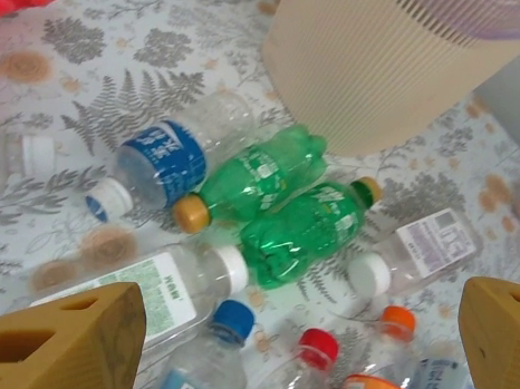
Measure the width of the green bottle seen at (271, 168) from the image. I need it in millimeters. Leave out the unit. 56
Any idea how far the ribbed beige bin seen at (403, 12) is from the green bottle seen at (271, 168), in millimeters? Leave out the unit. 171
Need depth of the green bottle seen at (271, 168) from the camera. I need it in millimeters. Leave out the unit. 384
